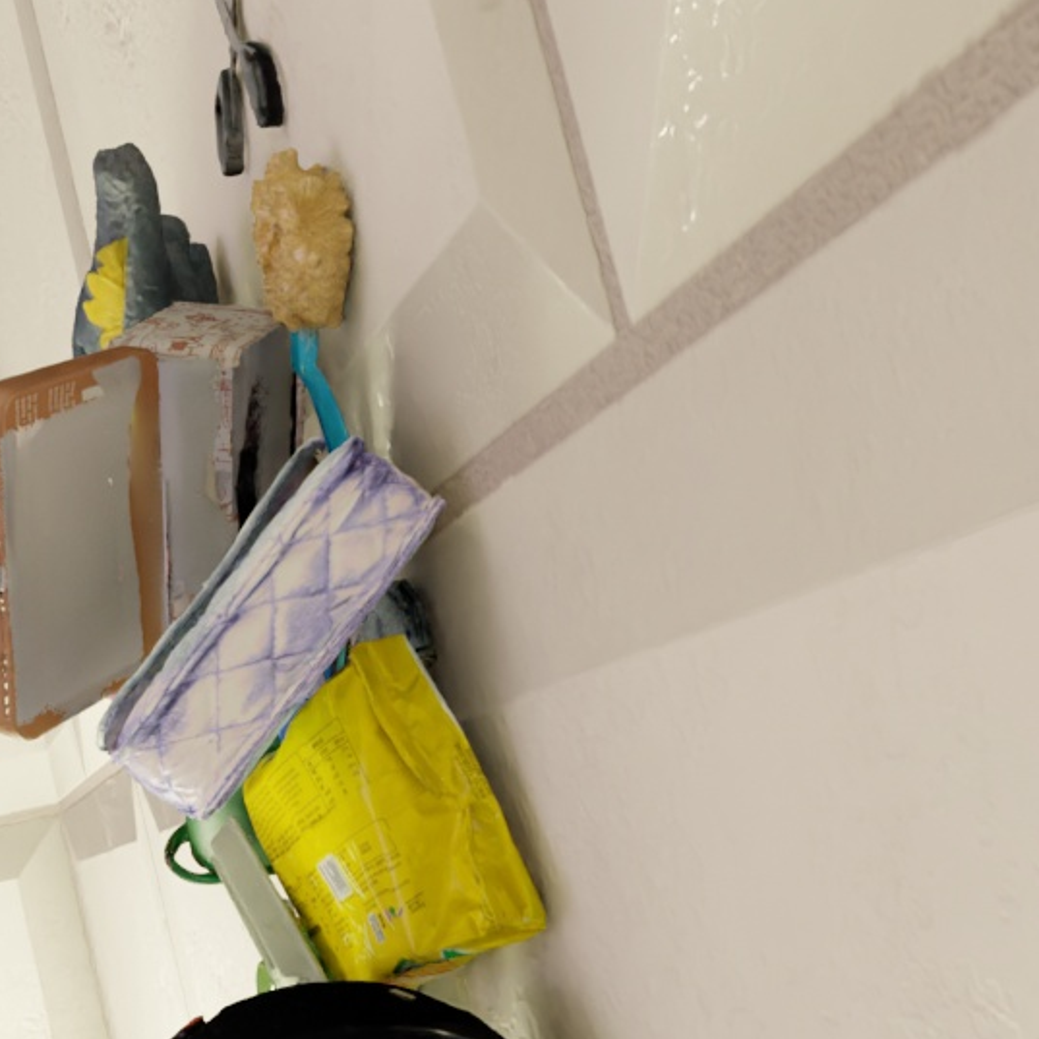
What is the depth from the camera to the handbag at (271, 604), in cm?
85.0
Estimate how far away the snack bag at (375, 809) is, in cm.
91.2
